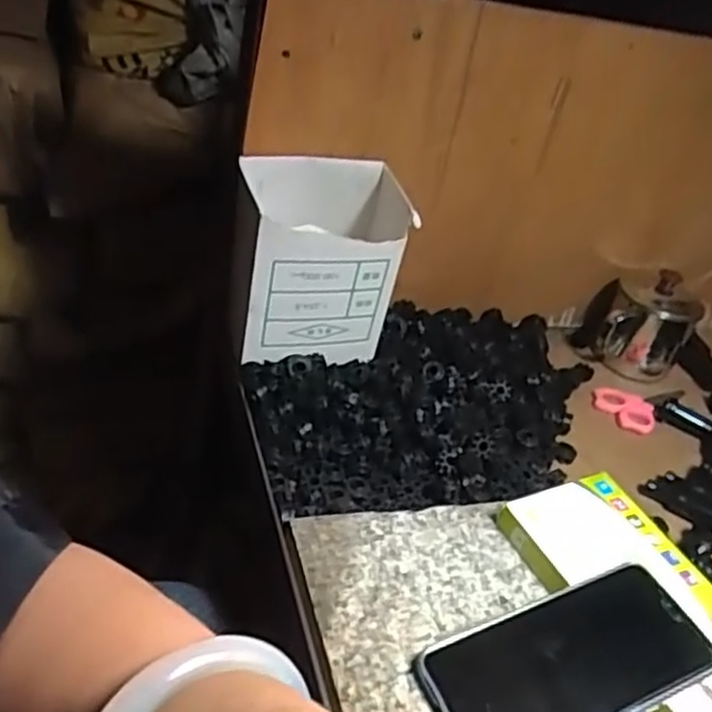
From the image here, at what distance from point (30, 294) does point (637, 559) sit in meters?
0.834

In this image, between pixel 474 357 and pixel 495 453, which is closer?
pixel 495 453

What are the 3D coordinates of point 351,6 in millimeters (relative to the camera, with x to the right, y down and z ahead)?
(-3, -230, 490)

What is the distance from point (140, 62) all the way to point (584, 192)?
23.21 inches

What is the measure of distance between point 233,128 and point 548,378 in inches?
20.11

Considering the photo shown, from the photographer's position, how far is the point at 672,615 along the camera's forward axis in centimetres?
43.2

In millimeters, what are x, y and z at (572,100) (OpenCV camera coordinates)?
(175, -207, 605)

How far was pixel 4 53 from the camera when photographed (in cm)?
85.9

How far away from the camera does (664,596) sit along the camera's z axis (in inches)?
17.41

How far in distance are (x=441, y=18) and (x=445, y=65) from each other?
0.117ft

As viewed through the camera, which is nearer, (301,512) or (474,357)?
(301,512)

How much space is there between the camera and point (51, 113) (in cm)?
88.3

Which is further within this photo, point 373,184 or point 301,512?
point 373,184

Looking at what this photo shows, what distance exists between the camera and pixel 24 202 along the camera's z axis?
930 millimetres

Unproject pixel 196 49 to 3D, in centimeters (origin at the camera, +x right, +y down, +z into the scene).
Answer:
(-18.8, -36.2, 87.8)

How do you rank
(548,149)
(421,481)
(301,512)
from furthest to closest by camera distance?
(548,149) > (421,481) > (301,512)

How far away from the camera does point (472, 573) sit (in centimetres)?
47.4

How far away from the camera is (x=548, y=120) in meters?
0.609

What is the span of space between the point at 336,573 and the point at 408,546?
2.16 inches

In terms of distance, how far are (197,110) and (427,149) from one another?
0.470m

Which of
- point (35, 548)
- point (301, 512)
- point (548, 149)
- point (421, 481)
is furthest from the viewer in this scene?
point (548, 149)

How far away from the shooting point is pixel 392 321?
0.672 metres

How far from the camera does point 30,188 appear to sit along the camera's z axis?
92.0cm
